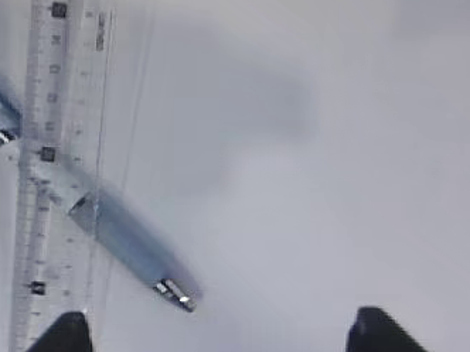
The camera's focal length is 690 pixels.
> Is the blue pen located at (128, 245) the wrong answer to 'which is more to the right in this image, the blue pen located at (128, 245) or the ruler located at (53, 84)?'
no
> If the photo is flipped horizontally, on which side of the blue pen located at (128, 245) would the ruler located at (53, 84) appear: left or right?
right
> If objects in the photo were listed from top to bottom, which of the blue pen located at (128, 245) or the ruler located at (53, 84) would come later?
the blue pen
